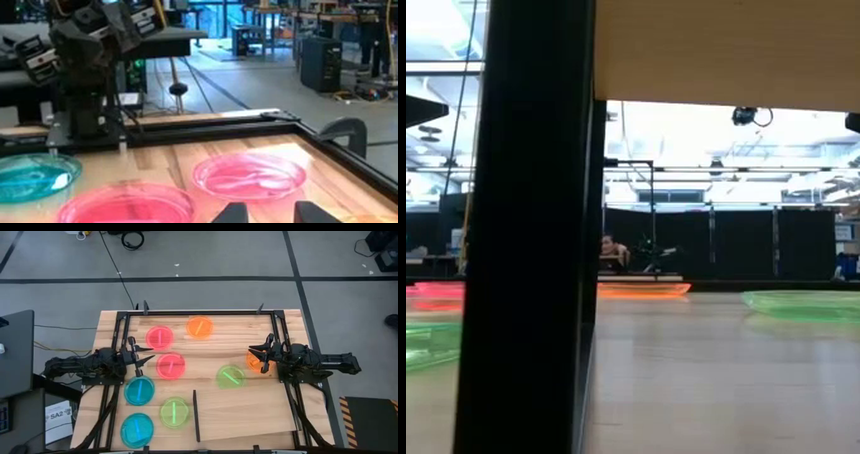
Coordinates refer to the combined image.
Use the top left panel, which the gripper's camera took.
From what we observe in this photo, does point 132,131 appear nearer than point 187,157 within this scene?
No

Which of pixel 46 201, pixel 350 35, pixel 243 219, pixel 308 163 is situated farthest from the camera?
pixel 350 35

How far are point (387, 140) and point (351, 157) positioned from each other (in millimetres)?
3081

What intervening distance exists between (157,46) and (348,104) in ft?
11.908

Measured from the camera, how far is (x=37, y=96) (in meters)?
1.044

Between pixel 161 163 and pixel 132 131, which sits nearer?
pixel 161 163

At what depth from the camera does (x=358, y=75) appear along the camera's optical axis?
4.899m

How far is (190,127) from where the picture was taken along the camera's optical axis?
2.737 feet

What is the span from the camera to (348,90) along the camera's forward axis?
4783 mm

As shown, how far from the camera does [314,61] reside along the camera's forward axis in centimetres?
488.3

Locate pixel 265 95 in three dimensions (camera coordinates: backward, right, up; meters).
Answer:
(-4.794, 0.717, 0.171)

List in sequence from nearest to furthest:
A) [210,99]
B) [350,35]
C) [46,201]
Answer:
[46,201] → [210,99] → [350,35]

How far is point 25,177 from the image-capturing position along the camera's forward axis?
627 millimetres

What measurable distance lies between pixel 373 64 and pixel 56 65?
469.0cm

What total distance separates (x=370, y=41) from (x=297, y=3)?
107.6 cm

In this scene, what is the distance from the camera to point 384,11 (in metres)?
4.446

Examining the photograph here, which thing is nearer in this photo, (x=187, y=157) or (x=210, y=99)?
(x=187, y=157)

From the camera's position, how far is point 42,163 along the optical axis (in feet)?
2.187

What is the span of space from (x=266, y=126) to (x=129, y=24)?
343mm

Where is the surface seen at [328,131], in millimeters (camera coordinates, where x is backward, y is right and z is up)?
(-733, 214, -32)

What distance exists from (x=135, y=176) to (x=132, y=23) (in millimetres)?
211

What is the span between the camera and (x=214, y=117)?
35.07 inches

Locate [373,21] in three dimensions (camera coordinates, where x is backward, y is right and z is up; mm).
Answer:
(-4566, 1795, 920)
